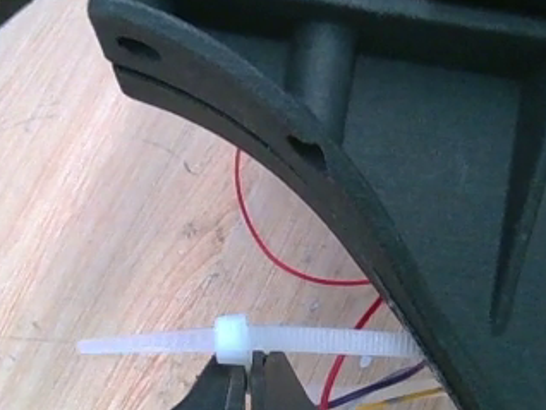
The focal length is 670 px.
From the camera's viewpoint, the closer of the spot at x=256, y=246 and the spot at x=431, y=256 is the spot at x=431, y=256.
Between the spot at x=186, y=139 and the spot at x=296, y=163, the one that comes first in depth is the spot at x=296, y=163.
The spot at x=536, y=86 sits 11.7 centimetres from the camera.
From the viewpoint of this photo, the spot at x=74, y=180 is 41.3 centimetres away.
